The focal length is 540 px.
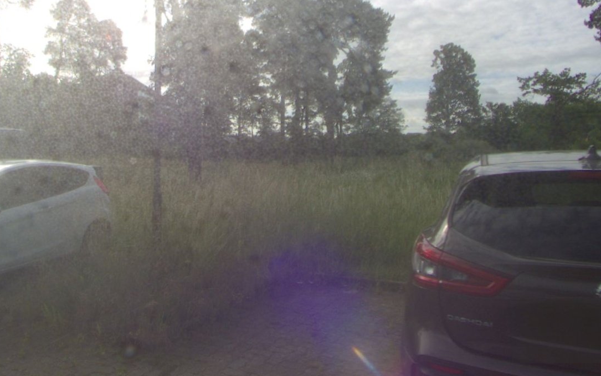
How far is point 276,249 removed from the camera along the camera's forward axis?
7223mm

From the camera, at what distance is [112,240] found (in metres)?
5.44

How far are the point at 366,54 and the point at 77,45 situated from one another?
37.2 meters

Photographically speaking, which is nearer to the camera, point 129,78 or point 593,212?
point 593,212

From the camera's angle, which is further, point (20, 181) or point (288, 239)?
point (288, 239)

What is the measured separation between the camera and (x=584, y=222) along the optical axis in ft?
10.4

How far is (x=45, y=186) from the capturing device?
7.64 metres

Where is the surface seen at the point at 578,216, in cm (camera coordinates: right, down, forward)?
(141, 13, 311)

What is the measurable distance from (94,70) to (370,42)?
36.5 meters

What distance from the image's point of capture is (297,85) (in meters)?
55.6

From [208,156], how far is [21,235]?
4052cm

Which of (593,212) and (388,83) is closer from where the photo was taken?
(593,212)

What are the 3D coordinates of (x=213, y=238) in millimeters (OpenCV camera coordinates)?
(-941, 527, 5825)

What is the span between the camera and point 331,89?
48873 millimetres

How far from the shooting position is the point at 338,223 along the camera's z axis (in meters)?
8.07

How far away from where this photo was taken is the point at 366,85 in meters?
47.5

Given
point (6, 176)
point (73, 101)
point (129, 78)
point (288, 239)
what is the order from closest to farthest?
1. point (6, 176)
2. point (288, 239)
3. point (129, 78)
4. point (73, 101)

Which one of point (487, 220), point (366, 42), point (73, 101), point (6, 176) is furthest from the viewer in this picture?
point (73, 101)

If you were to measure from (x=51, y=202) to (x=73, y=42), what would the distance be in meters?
63.6

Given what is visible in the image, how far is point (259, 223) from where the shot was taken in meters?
7.16

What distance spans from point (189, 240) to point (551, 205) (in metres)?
4.24

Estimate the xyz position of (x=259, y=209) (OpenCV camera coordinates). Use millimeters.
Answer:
(-561, 279, 7327)

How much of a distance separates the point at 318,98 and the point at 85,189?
54771 millimetres
